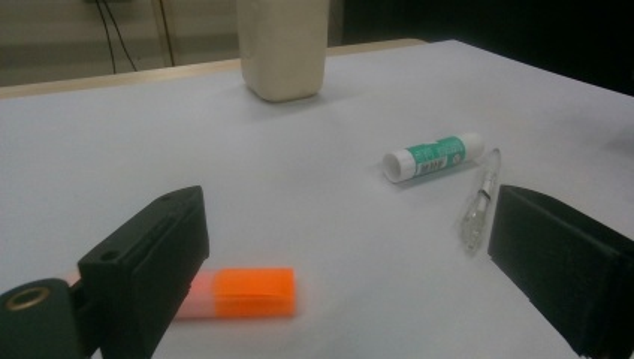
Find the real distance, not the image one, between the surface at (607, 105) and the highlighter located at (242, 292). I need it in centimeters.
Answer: 53.7
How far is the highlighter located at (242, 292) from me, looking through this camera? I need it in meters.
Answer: 0.167
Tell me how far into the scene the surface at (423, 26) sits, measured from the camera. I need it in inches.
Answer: 48.3
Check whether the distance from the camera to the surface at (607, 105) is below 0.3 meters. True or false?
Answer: false
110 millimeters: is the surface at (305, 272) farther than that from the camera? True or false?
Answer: true
